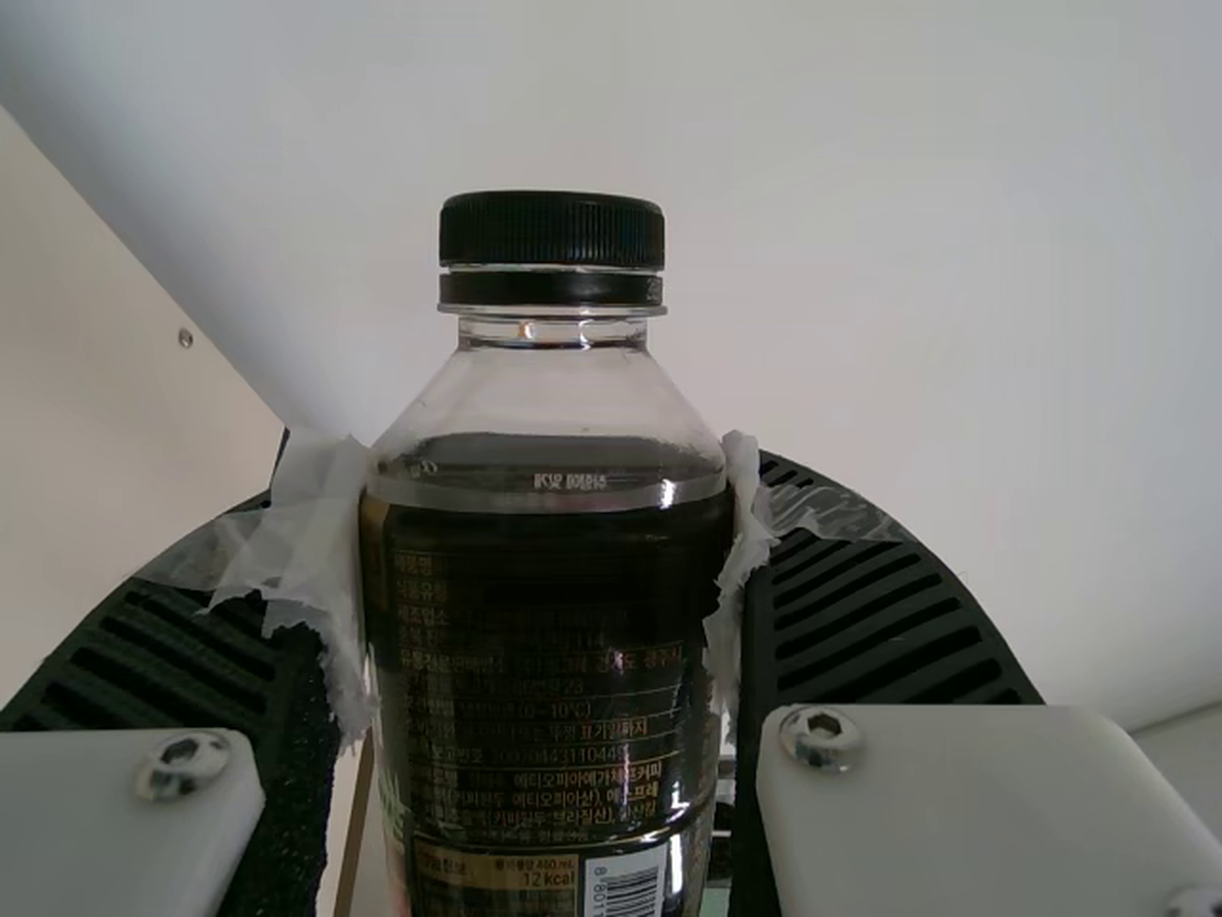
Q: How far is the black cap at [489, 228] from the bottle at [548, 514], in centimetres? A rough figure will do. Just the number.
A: 4
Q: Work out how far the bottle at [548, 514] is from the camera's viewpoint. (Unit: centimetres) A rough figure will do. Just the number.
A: 9
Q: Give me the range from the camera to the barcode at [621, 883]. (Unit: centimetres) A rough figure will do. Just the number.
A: 10
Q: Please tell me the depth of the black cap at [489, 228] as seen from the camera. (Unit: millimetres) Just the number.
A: 103
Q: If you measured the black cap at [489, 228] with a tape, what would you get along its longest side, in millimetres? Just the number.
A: 32
